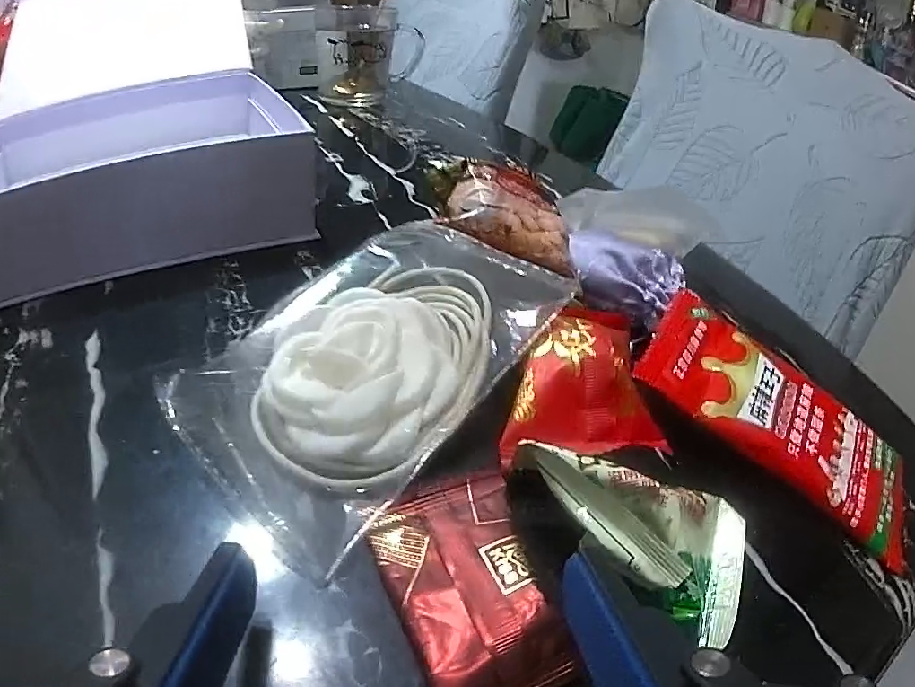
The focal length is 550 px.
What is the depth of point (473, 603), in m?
0.12
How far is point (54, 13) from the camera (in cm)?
33.0
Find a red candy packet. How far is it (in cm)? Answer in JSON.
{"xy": [578, 397], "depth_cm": 15.8}
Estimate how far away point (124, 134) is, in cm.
36.2
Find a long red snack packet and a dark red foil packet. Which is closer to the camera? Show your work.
Long red snack packet: pixel (698, 361), depth ~ 18.2 cm
Dark red foil packet: pixel (458, 579), depth ~ 12.6 cm
Depths: 12.6 < 18.2
Answer: dark red foil packet
